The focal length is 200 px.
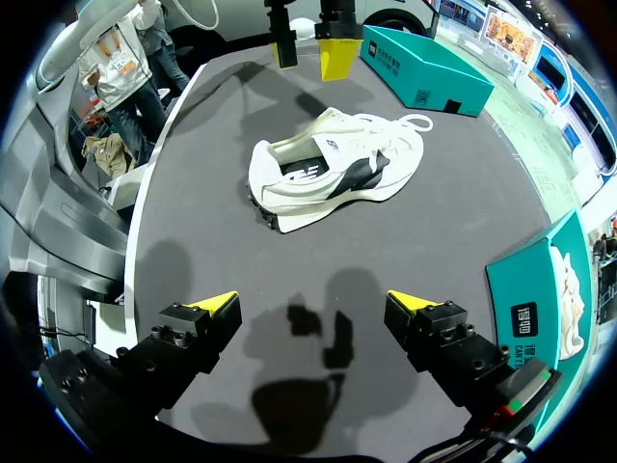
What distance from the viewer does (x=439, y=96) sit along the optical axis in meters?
0.369

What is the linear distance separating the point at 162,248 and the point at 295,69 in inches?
23.38

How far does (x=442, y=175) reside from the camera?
1.065 ft

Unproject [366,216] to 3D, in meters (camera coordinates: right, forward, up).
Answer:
(0.079, 0.293, 0.008)

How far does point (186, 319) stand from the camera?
0.059 metres

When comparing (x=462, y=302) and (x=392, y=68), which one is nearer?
(x=462, y=302)

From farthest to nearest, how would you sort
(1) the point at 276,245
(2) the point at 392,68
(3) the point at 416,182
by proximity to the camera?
1. (2) the point at 392,68
2. (3) the point at 416,182
3. (1) the point at 276,245

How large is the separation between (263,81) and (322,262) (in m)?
0.525

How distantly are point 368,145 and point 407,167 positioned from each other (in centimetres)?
8.0

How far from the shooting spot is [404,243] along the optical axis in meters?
0.274

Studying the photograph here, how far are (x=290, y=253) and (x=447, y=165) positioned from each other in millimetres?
344

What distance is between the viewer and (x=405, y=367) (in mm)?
201

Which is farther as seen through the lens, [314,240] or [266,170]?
[314,240]

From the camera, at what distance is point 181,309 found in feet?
0.219

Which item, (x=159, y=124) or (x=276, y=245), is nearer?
(x=276, y=245)

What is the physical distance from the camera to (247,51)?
0.636 metres

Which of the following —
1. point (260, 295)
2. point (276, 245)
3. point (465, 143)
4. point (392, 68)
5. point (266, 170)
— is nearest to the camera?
point (266, 170)

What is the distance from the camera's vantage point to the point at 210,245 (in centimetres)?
28.0

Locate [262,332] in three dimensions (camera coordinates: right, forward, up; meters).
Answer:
(-0.064, 0.230, -0.142)

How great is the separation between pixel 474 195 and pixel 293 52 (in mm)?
390

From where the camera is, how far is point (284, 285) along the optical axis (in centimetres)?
25.5

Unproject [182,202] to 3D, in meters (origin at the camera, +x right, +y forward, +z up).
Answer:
(-0.234, 0.314, 0.036)

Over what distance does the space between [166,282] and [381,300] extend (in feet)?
1.063
